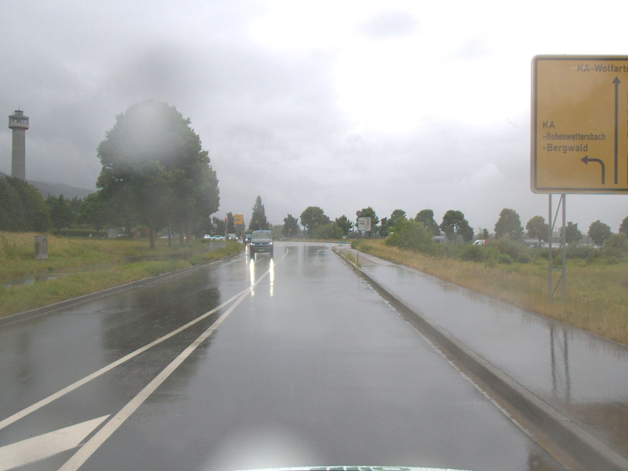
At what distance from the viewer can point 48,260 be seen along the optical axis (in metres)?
27.6

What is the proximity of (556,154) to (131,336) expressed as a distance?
888 centimetres

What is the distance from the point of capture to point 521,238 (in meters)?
13.2

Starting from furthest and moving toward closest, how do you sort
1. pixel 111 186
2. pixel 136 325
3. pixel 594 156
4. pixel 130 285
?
pixel 111 186 → pixel 130 285 → pixel 594 156 → pixel 136 325

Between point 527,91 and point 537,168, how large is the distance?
1555mm

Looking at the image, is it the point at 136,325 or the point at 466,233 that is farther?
the point at 466,233

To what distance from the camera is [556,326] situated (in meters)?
10.2

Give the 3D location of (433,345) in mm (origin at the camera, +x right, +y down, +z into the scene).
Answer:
(1633, 1434, 8622)

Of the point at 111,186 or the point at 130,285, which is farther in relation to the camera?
the point at 111,186

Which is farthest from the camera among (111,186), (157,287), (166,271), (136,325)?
(111,186)

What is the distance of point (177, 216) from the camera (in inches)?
2650

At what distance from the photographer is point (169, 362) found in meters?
7.51

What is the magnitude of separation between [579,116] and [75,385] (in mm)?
9969

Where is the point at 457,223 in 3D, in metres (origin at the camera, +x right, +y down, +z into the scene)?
(3.05, -0.23, 13.45)

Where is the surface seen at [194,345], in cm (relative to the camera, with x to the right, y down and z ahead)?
(-166, 145, 885)

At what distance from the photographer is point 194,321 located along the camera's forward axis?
11.5 meters

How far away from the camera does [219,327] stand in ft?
35.0

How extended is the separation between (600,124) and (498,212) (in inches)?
103

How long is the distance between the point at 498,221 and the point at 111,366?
8.73 m

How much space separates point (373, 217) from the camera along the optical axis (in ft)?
234

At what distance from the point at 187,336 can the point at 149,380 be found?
303 centimetres

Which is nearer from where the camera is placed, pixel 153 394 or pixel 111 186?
pixel 153 394

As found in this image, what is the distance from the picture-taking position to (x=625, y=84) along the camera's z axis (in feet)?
42.0
